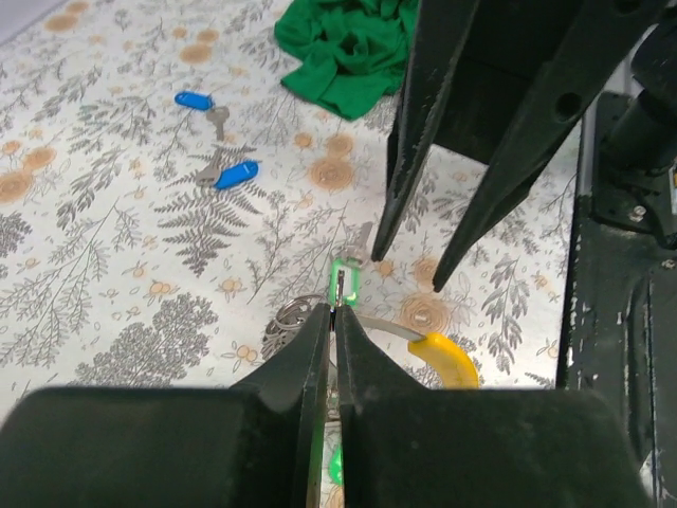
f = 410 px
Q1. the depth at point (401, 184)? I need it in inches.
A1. 6.3 in

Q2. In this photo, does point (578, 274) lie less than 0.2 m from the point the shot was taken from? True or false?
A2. False

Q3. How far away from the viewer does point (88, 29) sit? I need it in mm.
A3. 539 mm

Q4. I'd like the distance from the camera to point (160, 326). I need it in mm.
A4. 325 mm

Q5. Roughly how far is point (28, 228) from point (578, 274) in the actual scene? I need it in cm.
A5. 49.4 cm

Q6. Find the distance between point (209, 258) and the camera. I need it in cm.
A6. 35.8 cm

